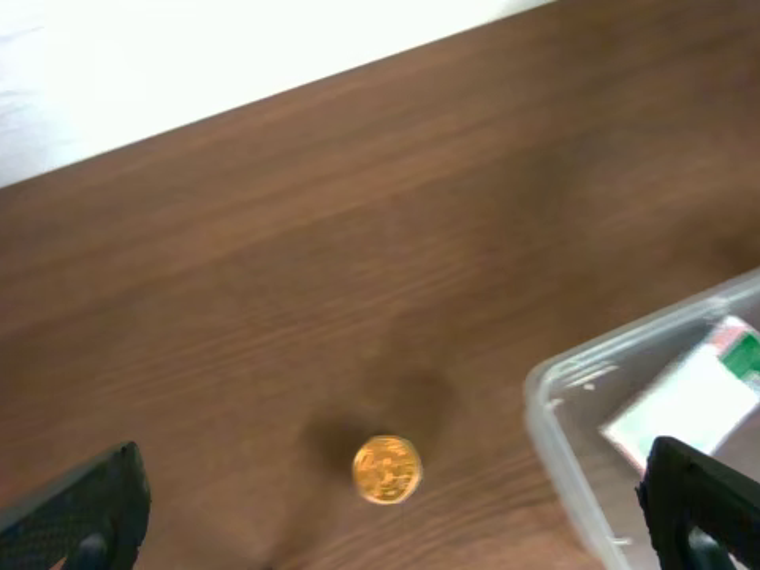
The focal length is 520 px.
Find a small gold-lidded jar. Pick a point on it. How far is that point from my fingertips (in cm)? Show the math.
Where the fingertips would meet: pixel (395, 468), depth ≈ 9.5 cm
Small gold-lidded jar: pixel (387, 461), depth ≈ 31.9 cm
Forward = object depth - fingertip depth = 31.9 - 9.5 = 22.4 cm
Right of the fingertips ≈ -0.7 cm
Down from the fingertips ≈ 7.5 cm
Distance = sqrt(forward^2 + right^2 + down^2) = sqrt(22.4^2 + (-0.7)^2 + 7.5^2) = 23.6 cm
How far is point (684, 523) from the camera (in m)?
0.08
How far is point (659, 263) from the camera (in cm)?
40.6
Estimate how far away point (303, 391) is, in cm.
39.2
